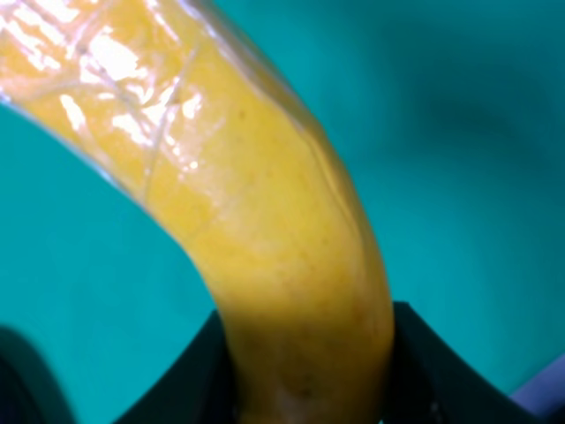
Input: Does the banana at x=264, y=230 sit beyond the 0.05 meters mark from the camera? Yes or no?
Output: yes
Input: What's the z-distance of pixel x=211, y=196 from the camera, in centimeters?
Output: I'd say 8 centimeters.
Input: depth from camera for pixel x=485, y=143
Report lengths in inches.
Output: About 14 inches from the camera.
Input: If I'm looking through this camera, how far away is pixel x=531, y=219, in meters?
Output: It's 0.36 meters away.
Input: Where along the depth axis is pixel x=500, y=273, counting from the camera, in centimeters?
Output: 37 centimeters or so.
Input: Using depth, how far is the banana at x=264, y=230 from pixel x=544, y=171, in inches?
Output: It's about 13 inches.
